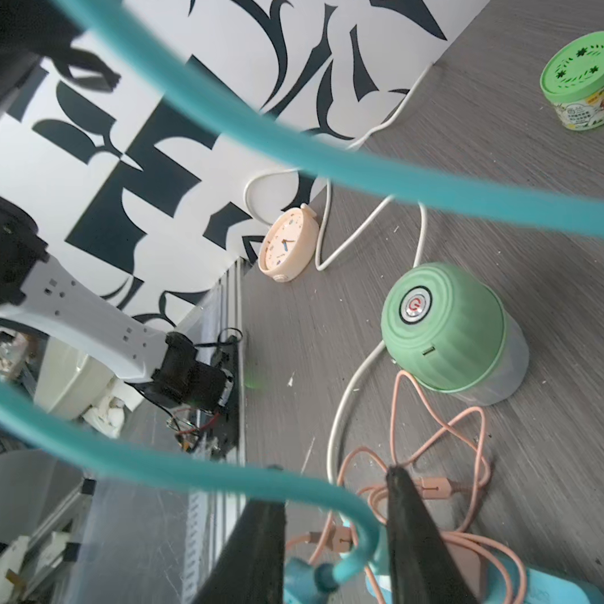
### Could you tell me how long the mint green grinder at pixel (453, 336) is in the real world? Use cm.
12.5 cm.

